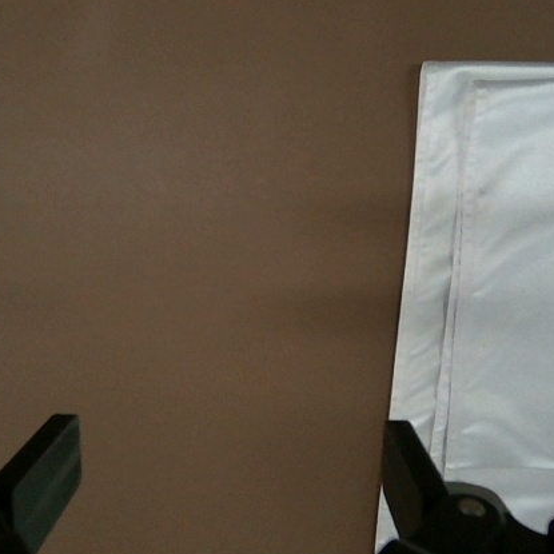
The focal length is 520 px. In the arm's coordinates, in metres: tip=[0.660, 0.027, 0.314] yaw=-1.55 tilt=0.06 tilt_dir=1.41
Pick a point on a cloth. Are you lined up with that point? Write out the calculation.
Cloth: pixel (541, 370)
Going straight down, the gripper lands at: (275, 289)
Error right in the picture: about 0.242 m
Error up in the picture: about -0.077 m
Picture right, in the arm's axes = (cos(yaw), sin(yaw)) = (cos(-1.55), sin(-1.55)) = (0.021, -1.000)
Picture up, in the arm's axes = (-sin(yaw), cos(yaw)) = (1.000, 0.021)
Move = error right * picture right + error up * picture up = 0.242 * (0.021, -1.000) + (-0.077) * (1.000, 0.021) = (-0.072, -0.244) m
Goal = tip + move = (0.660, 0.027) + (-0.072, -0.244) = (0.588, -0.217) m
Distance to move = sqrt((-0.072)^2 + (-0.244)^2) = 0.254 m
Lined up (within 0.02 m)? 0.254 >= 0.02, so no
